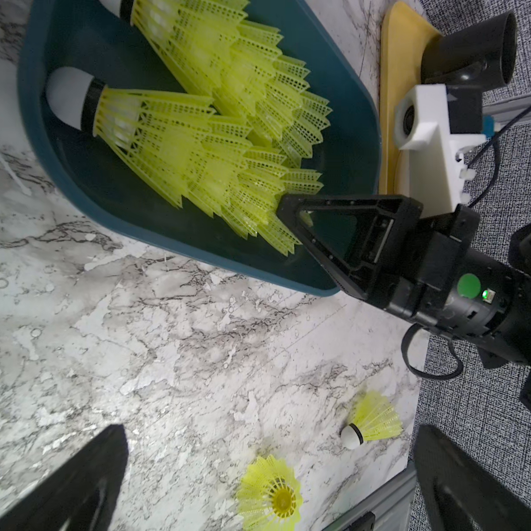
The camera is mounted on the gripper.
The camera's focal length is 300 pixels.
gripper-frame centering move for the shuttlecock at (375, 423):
14.9 cm right, 26.2 cm down.
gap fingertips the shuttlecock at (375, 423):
36.5 cm.
